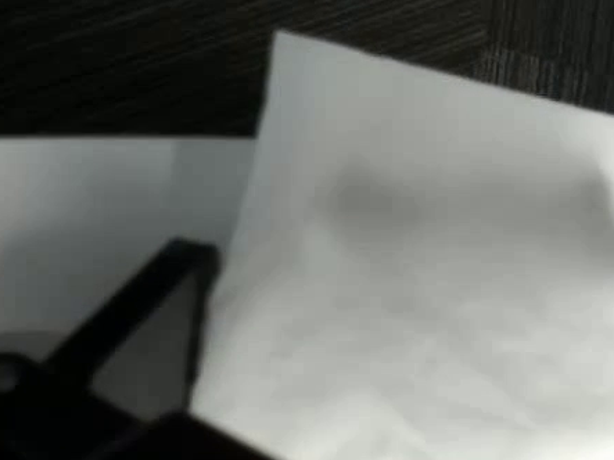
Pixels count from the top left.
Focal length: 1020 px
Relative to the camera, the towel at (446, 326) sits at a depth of 0.17 m.
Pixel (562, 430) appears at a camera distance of 0.18 m.
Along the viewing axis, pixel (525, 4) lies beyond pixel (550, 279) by 0.87 m.
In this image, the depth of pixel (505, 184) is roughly 0.17 m.
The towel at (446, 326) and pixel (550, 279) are 0.02 m apart.
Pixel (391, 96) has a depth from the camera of 0.16 m.
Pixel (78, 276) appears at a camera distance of 0.15 m.
